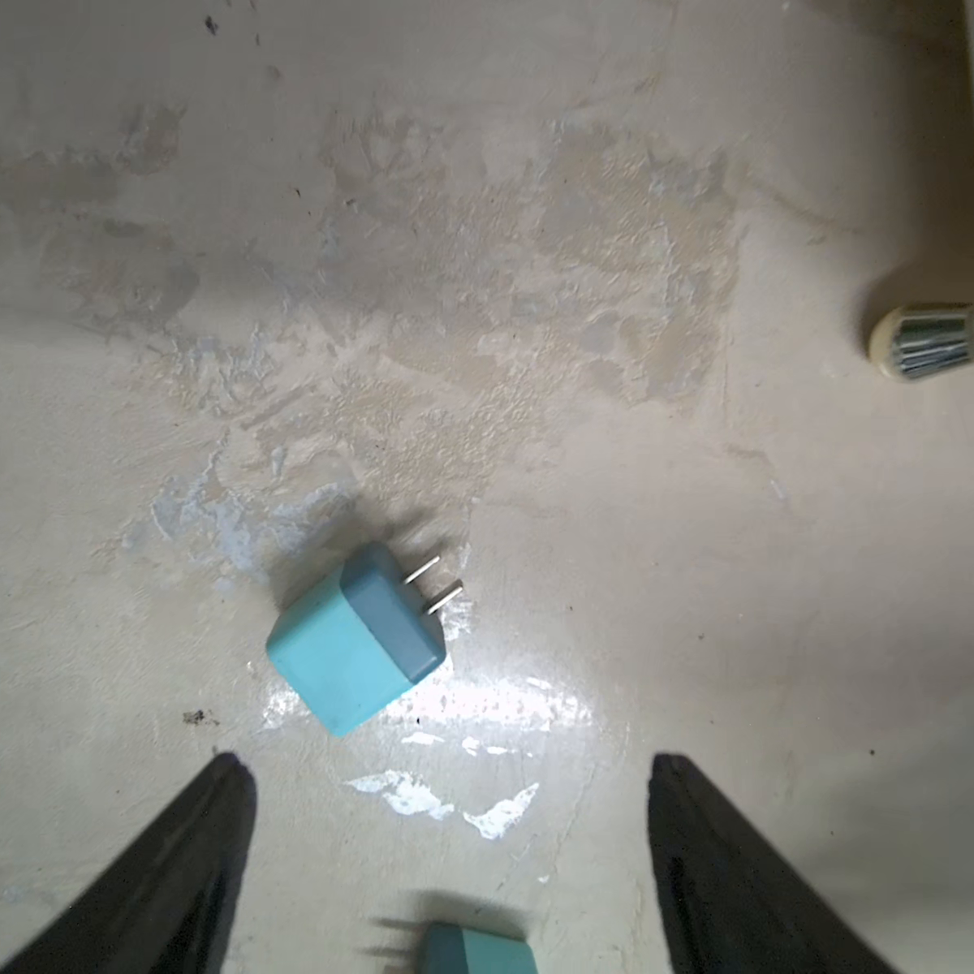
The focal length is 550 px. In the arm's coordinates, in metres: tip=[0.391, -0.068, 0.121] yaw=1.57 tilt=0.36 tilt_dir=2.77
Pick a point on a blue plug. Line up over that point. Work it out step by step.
Blue plug: pixel (354, 644)
Spot straight below the gripper: (423, 608)
Offset right in the picture: about -0.021 m
Offset up in the picture: about -0.008 m
Picture right, in the arm's axes = (cos(yaw), sin(yaw)) = (cos(1.57), sin(1.57)) = (0.001, 1.000)
Picture up, in the arm's axes = (-sin(yaw), cos(yaw)) = (-1.000, 0.001)
Move = offset right * picture right + offset up * picture up = -0.021 * (0.001, 1.000) + (-0.008) * (-1.000, 0.001) = (0.008, -0.021) m
New position = tip + move = (0.391, -0.068) + (0.008, -0.021) = (0.399, -0.089) m
Distance to move = sqrt(0.008^2 + (-0.021)^2) = 0.022 m
Lined up already (within 0.02 m)? 0.022 >= 0.02, so no
